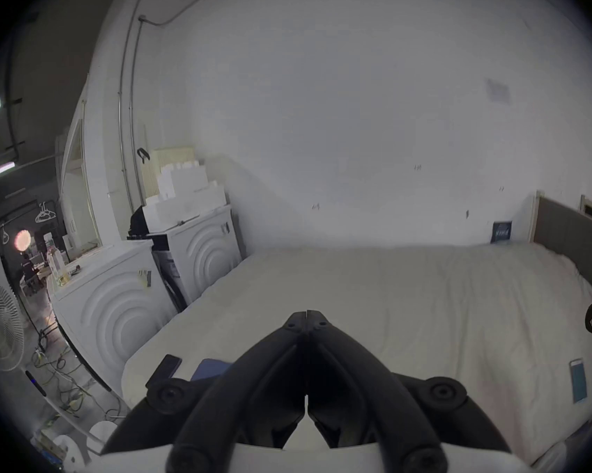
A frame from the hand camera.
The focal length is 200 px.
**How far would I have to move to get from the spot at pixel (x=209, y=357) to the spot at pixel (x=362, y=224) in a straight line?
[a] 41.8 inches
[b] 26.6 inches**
a

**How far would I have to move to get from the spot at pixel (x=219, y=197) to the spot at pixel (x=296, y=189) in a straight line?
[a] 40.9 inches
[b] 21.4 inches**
b

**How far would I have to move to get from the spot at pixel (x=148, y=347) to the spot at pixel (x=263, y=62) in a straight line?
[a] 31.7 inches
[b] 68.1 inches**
b

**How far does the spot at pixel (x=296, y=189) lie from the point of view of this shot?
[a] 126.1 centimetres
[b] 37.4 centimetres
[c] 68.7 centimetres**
a

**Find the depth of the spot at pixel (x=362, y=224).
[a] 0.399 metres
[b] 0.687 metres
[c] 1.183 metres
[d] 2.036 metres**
c

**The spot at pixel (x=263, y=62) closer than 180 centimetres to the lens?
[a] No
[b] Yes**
b

